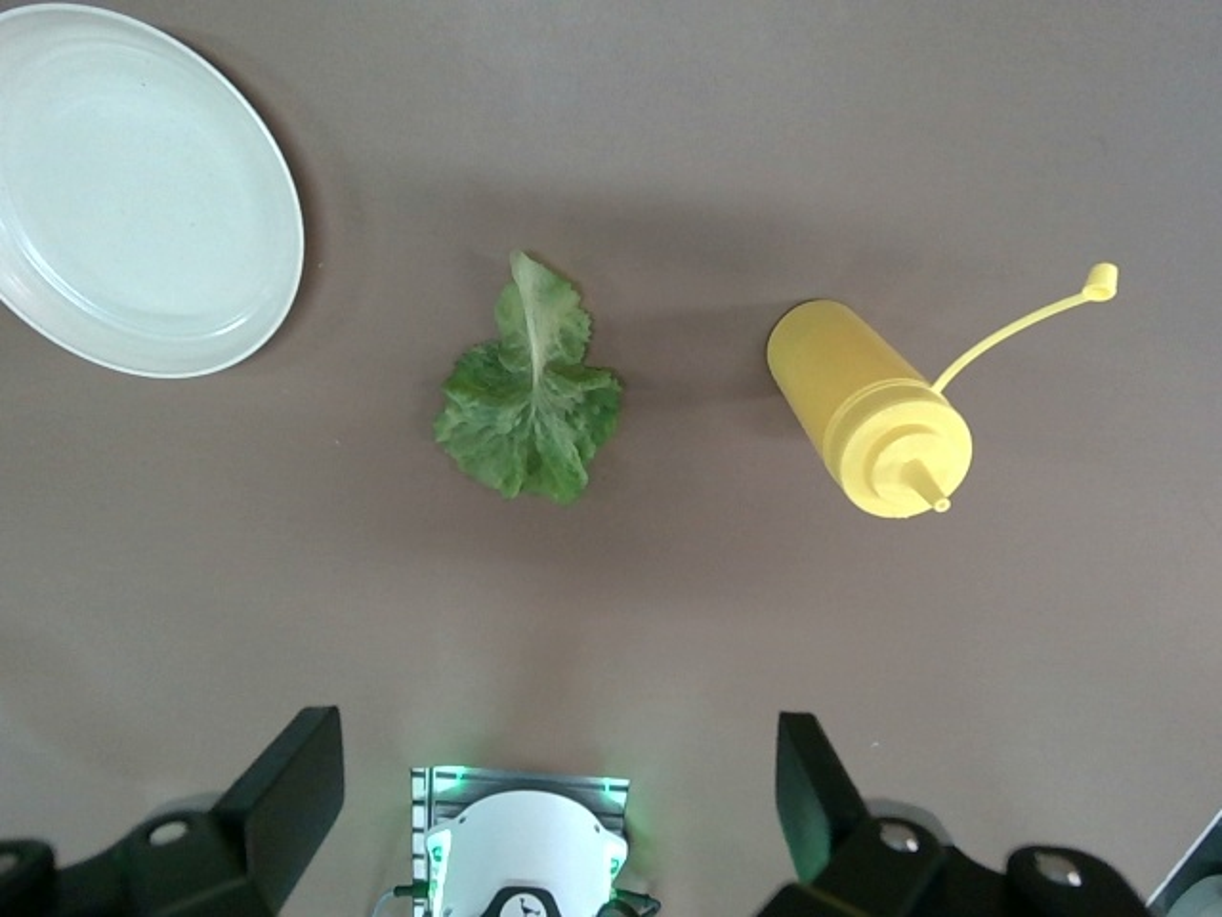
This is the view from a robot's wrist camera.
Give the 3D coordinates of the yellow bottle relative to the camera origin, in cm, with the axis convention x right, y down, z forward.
12.1, -1.5, 33.1
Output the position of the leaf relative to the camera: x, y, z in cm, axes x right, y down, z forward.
-6.0, -2.7, 48.8
